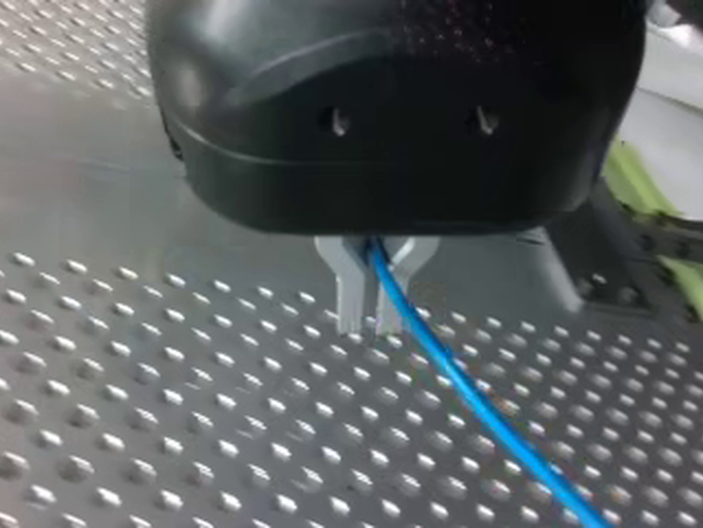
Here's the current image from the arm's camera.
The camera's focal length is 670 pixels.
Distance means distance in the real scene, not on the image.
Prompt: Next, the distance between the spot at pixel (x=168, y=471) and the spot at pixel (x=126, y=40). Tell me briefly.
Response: Around 286 millimetres.

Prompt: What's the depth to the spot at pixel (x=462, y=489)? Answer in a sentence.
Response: I'd say 264 millimetres.

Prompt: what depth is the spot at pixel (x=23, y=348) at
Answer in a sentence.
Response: The depth is 240 millimetres.

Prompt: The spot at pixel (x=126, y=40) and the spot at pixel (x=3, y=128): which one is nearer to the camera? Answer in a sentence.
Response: The spot at pixel (x=3, y=128) is closer.

